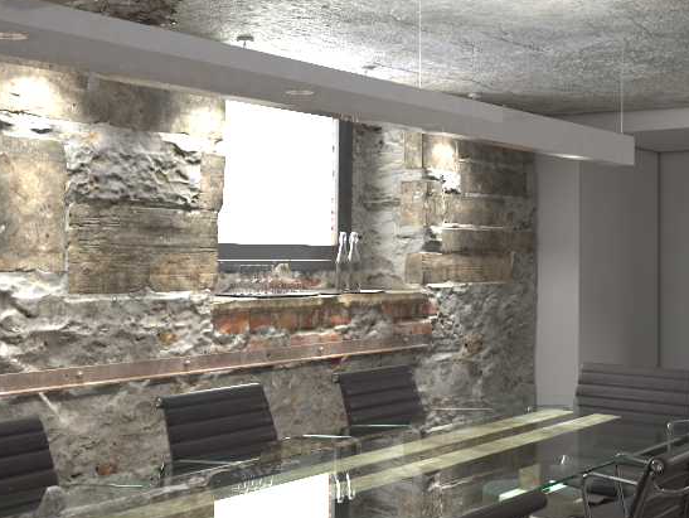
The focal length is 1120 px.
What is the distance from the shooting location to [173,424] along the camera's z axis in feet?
11.0

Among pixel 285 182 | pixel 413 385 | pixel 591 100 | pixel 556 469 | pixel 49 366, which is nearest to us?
pixel 556 469

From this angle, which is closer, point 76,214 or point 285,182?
point 76,214

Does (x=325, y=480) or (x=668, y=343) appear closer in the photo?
(x=325, y=480)

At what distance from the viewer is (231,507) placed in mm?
2507

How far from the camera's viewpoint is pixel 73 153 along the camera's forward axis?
404 centimetres

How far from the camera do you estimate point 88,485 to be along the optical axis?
2.70 m

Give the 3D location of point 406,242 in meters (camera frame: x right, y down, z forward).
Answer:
(0.34, -0.09, 6.10)

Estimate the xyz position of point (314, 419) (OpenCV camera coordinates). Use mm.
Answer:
(-143, 746, 5257)

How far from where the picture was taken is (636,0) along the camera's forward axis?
151 inches

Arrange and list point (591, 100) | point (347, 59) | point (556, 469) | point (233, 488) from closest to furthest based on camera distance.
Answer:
1. point (233, 488)
2. point (556, 469)
3. point (347, 59)
4. point (591, 100)

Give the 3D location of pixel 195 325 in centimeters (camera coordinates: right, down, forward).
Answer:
(-61, 27, 458)

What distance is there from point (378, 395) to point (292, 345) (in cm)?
93

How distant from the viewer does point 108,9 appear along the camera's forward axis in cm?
407

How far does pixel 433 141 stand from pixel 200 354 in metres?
2.11

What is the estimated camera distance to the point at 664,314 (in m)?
8.05

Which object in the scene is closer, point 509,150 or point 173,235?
point 173,235

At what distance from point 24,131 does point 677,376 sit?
103 inches

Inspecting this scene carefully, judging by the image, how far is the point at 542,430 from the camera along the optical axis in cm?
366

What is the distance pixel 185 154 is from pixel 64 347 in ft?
3.14

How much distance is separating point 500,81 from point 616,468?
2722 millimetres

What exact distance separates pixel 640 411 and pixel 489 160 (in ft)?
8.95

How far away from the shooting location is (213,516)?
2424 mm
